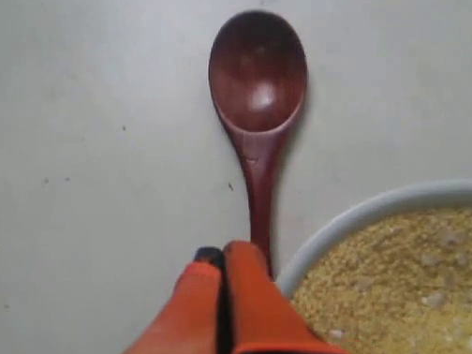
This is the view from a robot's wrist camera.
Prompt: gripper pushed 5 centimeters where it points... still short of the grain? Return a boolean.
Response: False

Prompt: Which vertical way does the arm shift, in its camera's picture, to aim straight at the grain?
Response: down

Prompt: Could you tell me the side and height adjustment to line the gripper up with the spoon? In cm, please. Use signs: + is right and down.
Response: 1.5, -4.3

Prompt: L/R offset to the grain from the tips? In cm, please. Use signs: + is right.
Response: 7.1

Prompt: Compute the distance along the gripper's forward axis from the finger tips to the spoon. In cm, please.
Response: 9.6

